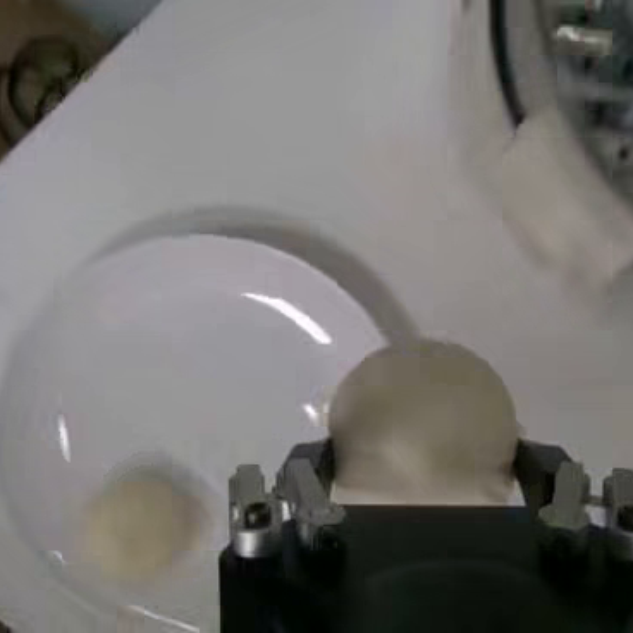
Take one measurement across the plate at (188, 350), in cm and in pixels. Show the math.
Physical span ≈ 31.2 cm
Edge pixels: (60, 578), (259, 244)
Span in pixels = sqrt((259 - 60)^2 + (578 - 244)^2) = 389 px
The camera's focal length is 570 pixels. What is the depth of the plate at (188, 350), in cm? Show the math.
Depth = focal length * physical span / span in pixels = 570 * 31.2 / 389 = 45.7 cm
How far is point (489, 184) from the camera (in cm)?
45.9
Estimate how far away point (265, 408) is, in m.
0.46
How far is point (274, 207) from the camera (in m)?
0.44
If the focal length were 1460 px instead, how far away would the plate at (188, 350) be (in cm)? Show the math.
Depth = focal length * physical span / span in pixels = 1460 * 31.2 / 389 = 117.1 cm
